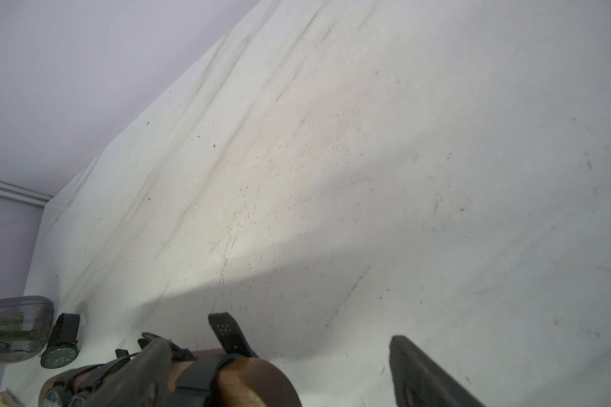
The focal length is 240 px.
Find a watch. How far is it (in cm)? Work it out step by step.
Pixel: (60, 353)
Edge pixels: (49, 336), (77, 347)
Size in the image = √((77 − 49)² + (347 − 336)²) = 30 px
Actual size ≈ 4.7 cm
Distance = focal length × actual size / size in the image = 240 × 4.7 / 30 = 37.6 cm
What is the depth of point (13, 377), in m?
0.478
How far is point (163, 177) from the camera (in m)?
0.372
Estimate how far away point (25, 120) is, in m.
0.487
